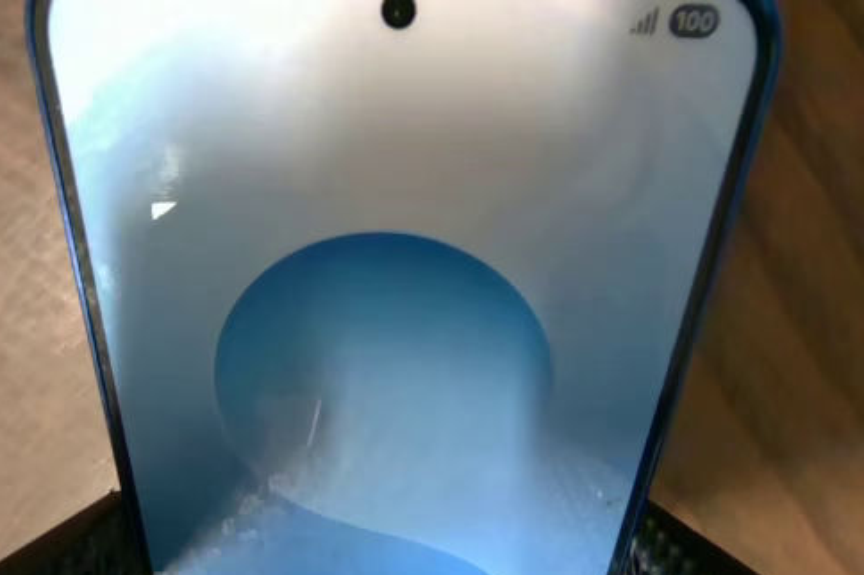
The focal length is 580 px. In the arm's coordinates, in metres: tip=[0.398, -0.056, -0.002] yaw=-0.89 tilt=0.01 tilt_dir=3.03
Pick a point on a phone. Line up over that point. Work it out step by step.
Phone: pixel (400, 190)
Where the gripper would land: (377, 527)
Offset right in the image ~ 0.003 m
Offset up in the image ~ 0.057 m
Image right, in the arm's axes = (cos(yaw), sin(yaw)) = (cos(-0.89), sin(-0.89)) = (0.629, -0.777)
Image up, in the arm's axes = (-sin(yaw), cos(yaw)) = (0.777, 0.629)
Move = offset right * image right + offset up * image up = 0.003 * (0.629, -0.777) + 0.057 * (0.777, 0.629) = (0.046, 0.034) m
New position = tip + move = (0.398, -0.056) + (0.046, 0.034) = (0.444, -0.022) m
Length of the move = sqrt(0.046**2 + 0.034**2) = 0.057 m
Lined up before moving (within 0.02 m)? 0.057 >= 0.02, so no
